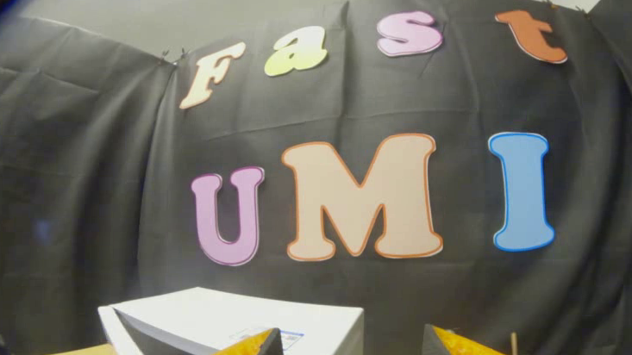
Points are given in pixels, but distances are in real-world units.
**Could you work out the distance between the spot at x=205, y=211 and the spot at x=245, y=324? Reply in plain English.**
Looks like 49.4 cm.

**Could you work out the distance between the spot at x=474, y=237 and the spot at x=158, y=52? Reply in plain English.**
Looks like 149.1 cm.

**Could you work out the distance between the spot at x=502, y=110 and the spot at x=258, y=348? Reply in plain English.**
Looks like 68.1 cm.

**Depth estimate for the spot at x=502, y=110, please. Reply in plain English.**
Looks like 52.5 cm.

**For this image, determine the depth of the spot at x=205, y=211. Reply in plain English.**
Estimated at 77.7 cm.

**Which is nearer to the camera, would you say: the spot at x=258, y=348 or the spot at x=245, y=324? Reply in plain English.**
The spot at x=258, y=348 sits closer.

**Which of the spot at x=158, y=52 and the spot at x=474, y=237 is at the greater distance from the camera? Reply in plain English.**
The spot at x=158, y=52 is the more distant one.

